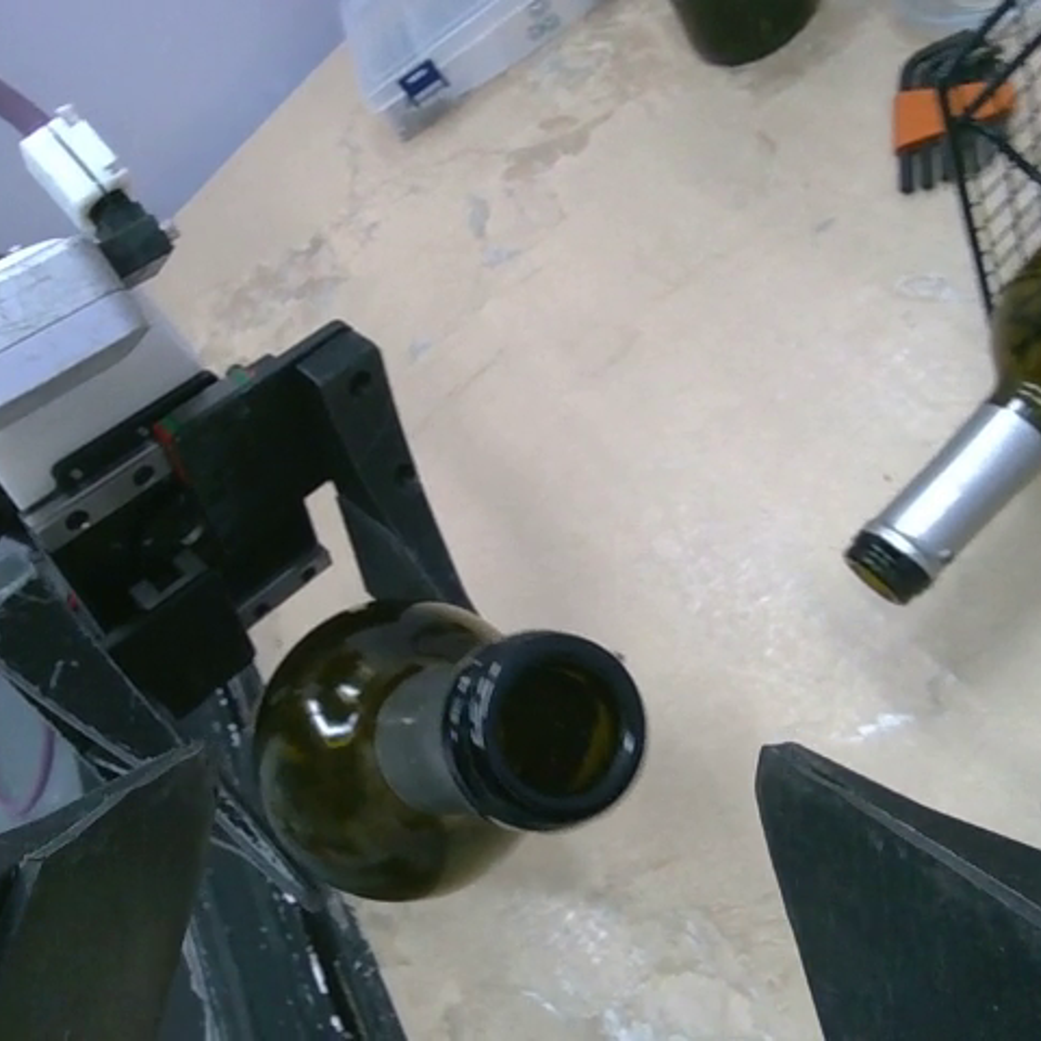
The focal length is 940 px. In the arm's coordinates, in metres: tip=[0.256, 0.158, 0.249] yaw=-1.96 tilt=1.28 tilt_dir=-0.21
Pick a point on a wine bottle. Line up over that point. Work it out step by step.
Wine bottle: at (447, 736)
Spot straight below the gripper: (485, 764)
Offset right in the picture ≈ 0.002 m
Offset up in the picture ≈ 0.001 m
Picture right, in the arm's axes = (cos(yaw), sin(yaw)) = (cos(-1.96), sin(-1.96)) = (-0.379, -0.925)
Picture up, in the arm's axes = (-sin(yaw), cos(yaw)) = (0.925, -0.379)
Move = offset right × picture right + offset up × picture up = 0.002 × (-0.379, -0.925) + 0.001 × (0.925, -0.379) = (0.000, -0.002) m
Goal = tip + move = (0.256, 0.158) + (0.000, -0.002) = (0.256, 0.156) m
Length of the move = √(0.000² + (-0.002)²) = 0.002 m
Lined up before the move (within 0.02 m)? 0.002 < 0.02, so yes
